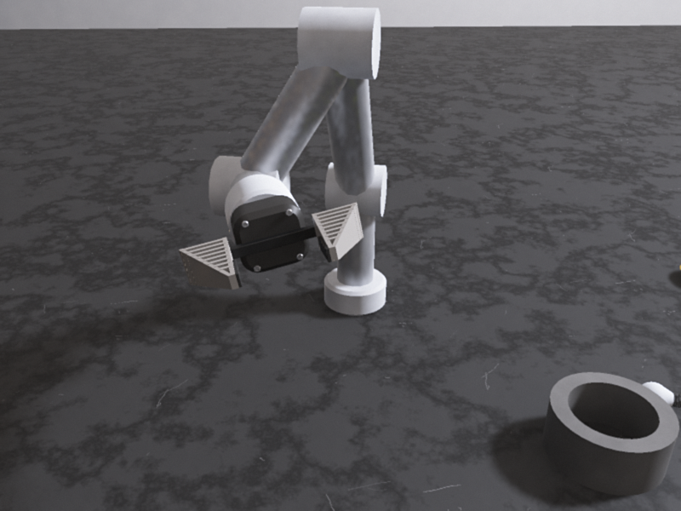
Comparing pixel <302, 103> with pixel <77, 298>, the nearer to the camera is pixel <302, 103>.
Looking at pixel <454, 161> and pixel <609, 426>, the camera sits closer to pixel <609, 426>.
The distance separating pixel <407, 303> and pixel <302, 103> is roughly 339 millimetres.
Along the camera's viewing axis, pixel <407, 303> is 812 millimetres out.
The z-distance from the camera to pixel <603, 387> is 592 millimetres.
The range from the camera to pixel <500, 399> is 642 millimetres.
